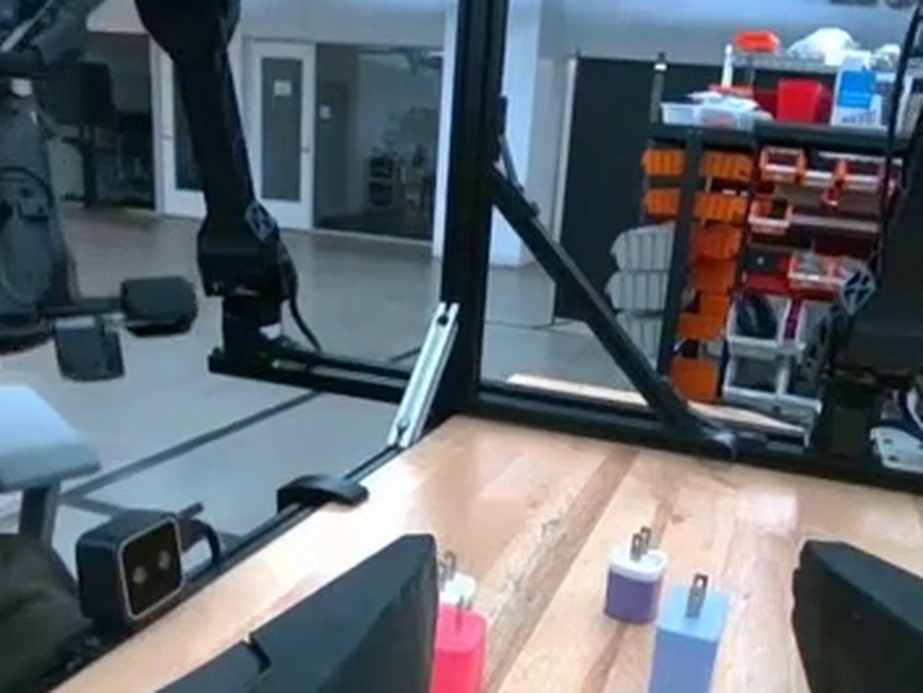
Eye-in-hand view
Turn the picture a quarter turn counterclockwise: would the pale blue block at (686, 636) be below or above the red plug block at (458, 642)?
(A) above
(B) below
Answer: A
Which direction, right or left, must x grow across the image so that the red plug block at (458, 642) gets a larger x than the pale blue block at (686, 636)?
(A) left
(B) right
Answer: A
